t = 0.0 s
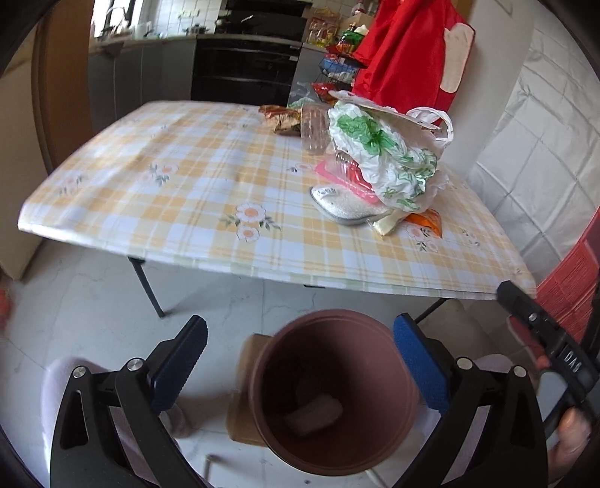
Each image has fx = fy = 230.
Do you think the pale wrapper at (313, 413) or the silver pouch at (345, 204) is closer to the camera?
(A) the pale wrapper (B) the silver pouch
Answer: B
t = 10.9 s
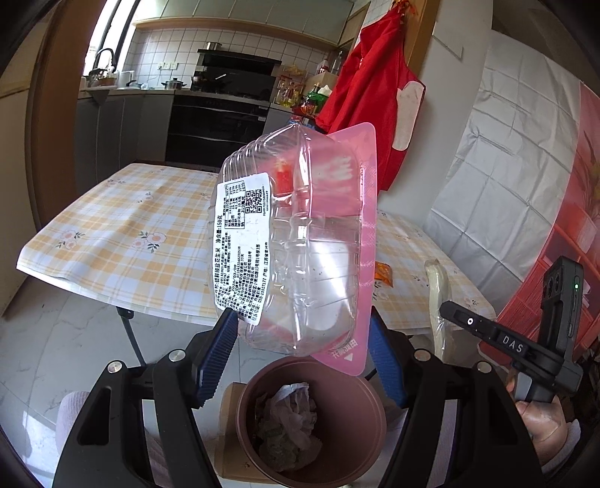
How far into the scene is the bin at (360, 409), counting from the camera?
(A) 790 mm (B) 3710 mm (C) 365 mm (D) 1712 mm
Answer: C
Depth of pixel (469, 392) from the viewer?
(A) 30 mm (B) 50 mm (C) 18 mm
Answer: B
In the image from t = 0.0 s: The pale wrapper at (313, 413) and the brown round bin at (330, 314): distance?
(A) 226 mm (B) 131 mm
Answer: A
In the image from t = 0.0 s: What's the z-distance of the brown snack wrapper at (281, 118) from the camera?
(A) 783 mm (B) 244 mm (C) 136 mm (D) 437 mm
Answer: D
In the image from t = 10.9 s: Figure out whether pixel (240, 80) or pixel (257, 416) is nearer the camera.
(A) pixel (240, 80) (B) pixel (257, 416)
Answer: B
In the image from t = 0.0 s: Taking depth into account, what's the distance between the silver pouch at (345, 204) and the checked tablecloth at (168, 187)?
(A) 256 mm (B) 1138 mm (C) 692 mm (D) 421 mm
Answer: A
